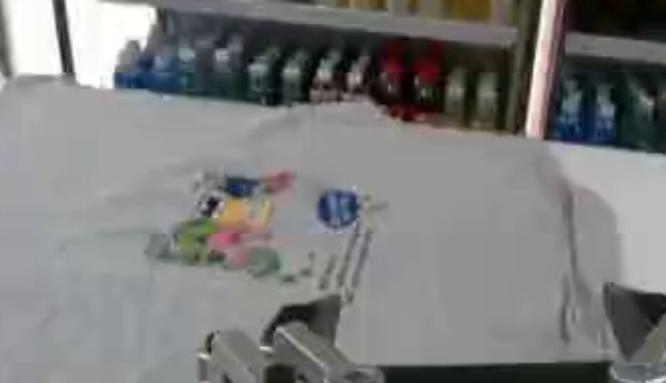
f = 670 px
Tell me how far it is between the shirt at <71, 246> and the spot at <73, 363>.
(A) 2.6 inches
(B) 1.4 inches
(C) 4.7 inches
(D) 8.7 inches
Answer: (C)
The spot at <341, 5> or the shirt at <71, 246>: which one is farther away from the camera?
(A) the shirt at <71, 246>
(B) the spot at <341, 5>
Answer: (B)
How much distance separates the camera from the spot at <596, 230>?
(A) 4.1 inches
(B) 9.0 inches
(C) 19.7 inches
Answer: (C)
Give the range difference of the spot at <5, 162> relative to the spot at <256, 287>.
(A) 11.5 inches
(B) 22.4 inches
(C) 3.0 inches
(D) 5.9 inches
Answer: (D)
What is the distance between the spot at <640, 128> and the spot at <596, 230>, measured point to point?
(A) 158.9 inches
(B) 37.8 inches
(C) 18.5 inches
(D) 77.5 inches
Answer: (B)
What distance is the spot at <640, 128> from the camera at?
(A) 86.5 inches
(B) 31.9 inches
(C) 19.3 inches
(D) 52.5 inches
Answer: (D)
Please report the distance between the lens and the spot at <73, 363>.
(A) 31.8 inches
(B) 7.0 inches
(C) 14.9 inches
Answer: (C)
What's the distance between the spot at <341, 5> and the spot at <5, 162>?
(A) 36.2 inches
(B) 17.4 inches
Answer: (A)
